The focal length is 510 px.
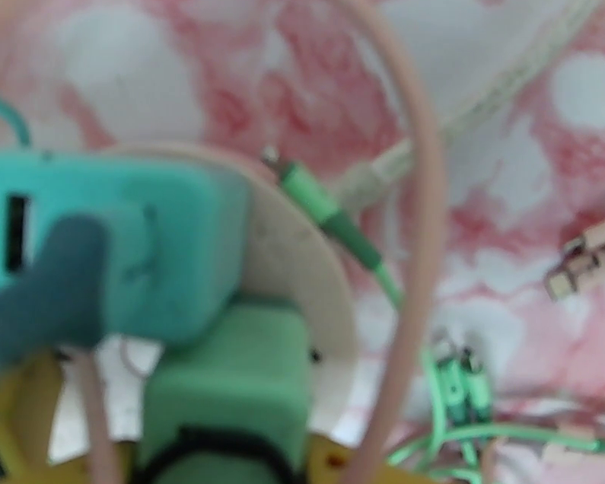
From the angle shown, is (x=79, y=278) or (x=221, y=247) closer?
(x=79, y=278)

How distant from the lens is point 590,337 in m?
0.147

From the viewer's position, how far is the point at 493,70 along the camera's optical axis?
0.433 feet

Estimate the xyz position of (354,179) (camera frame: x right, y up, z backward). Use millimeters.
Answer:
(14, 16, -135)

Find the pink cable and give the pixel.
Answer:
(430, 170)

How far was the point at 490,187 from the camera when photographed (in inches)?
5.44

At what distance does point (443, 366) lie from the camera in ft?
0.470

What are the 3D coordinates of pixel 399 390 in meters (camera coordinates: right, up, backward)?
(0.012, -0.018, -0.060)

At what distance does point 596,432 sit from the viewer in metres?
0.155

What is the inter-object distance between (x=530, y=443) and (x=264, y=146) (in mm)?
136

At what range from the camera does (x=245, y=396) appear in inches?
2.73

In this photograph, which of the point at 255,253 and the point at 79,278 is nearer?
the point at 79,278

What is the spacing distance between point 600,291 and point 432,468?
80 mm

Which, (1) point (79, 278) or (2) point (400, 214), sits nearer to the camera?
(1) point (79, 278)

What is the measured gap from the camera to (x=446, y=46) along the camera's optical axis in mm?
131

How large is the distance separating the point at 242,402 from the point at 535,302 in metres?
0.111

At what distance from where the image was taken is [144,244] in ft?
0.223
